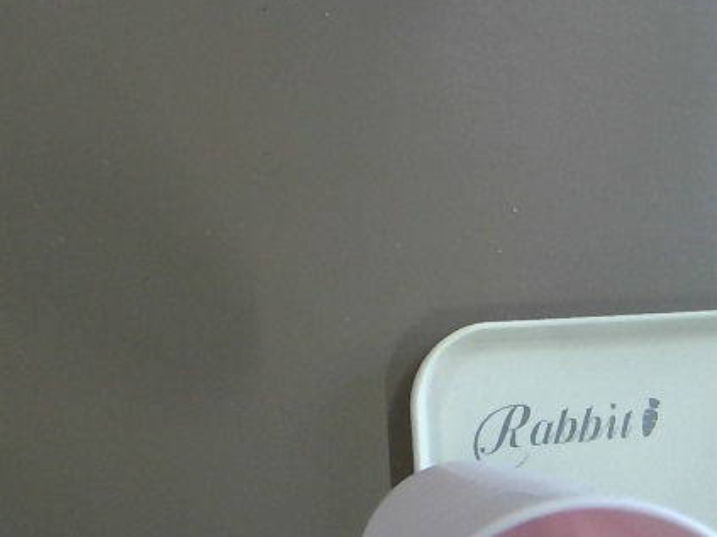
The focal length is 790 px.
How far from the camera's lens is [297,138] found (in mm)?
335

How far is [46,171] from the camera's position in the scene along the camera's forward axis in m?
0.308

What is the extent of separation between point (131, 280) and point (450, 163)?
14.6cm

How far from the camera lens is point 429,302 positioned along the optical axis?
341 millimetres

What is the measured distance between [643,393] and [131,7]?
278mm

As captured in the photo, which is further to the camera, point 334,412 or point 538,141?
point 538,141

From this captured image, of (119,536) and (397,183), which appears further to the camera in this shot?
(397,183)

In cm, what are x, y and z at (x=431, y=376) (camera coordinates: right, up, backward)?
(3.0, -4.5, -33.2)

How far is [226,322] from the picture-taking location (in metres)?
0.319

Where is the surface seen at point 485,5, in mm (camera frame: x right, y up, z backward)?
(58, 121, -362)

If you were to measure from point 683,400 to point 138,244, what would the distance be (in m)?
0.249

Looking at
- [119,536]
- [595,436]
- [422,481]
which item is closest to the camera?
[422,481]

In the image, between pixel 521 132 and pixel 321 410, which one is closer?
pixel 321 410

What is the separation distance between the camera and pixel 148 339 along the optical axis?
311 millimetres

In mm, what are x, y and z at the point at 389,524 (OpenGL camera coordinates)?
(9, -74, -231)

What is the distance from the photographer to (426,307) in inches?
13.40

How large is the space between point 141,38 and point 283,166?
0.080 meters

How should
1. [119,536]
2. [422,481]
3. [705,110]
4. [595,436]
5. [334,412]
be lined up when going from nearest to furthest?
[422,481], [119,536], [334,412], [595,436], [705,110]

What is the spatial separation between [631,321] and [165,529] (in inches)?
8.43

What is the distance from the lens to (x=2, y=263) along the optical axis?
0.301 m

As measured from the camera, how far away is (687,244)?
37.4 centimetres

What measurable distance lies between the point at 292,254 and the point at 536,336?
4.40 inches

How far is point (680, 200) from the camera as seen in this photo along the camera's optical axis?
1.232 ft
